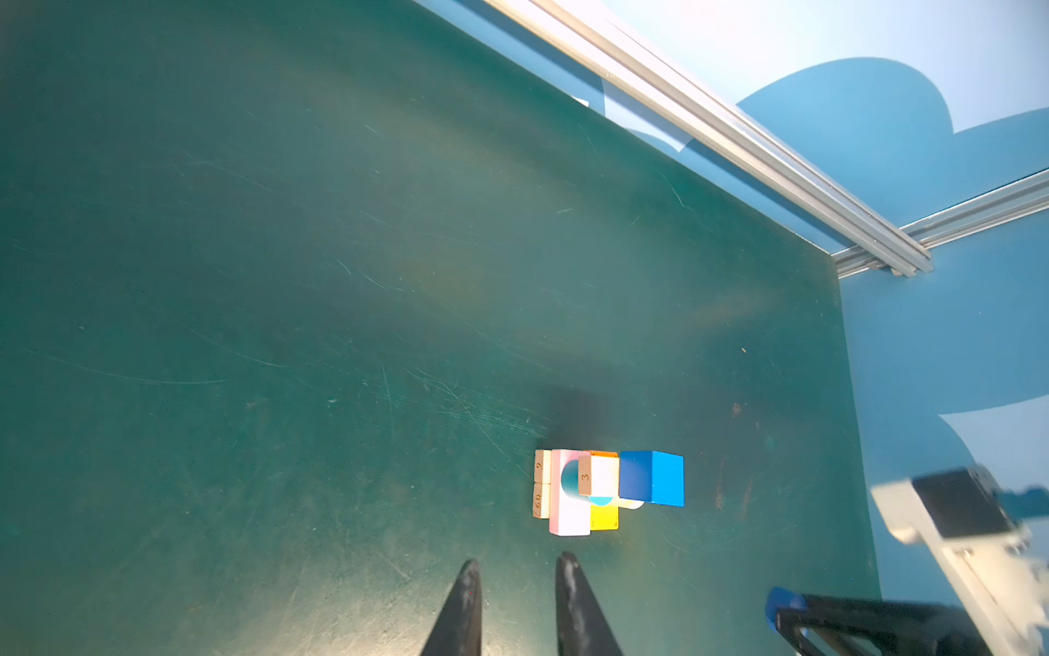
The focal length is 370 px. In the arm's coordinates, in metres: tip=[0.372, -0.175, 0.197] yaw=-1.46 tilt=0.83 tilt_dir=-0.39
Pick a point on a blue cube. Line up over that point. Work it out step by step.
Blue cube: pixel (652, 476)
Where the gripper would land: (391, 495)
Gap right in the picture ≈ 0.139 m
Gap up in the picture ≈ 0.012 m
Picture right, in the arm's axes = (cos(yaw), sin(yaw)) = (cos(-1.46), sin(-1.46)) = (0.111, -0.994)
Picture up, in the arm's axes = (-sin(yaw), cos(yaw)) = (0.994, 0.111)
Move = gap right * picture right + gap up * picture up = 0.139 * (0.111, -0.994) + 0.012 * (0.994, 0.111) = (0.027, -0.137) m
New position = tip + move = (0.372, -0.175) + (0.027, -0.137) = (0.399, -0.312) m
Length of the move = sqrt(0.027^2 + (-0.137)^2) = 0.140 m
Lined up before moving (within 0.02 m)? 0.140 >= 0.02, so no
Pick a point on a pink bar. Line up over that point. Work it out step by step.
Pink bar: pixel (570, 513)
Where the gripper would land: (391, 495)
Gap right in the picture ≈ 0.127 m
Gap up in the picture ≈ -0.017 m
Picture right, in the arm's axes = (cos(yaw), sin(yaw)) = (cos(-1.46), sin(-1.46)) = (0.111, -0.994)
Picture up, in the arm's axes = (-sin(yaw), cos(yaw)) = (0.994, 0.111)
Move = gap right * picture right + gap up * picture up = 0.127 * (0.111, -0.994) + (-0.017) * (0.994, 0.111) = (-0.003, -0.128) m
New position = tip + move = (0.372, -0.175) + (-0.003, -0.128) = (0.369, -0.303) m
Length of the move = sqrt((-0.003)^2 + (-0.128)^2) = 0.128 m
Lined up before moving (within 0.02 m)? 0.128 >= 0.02, so no
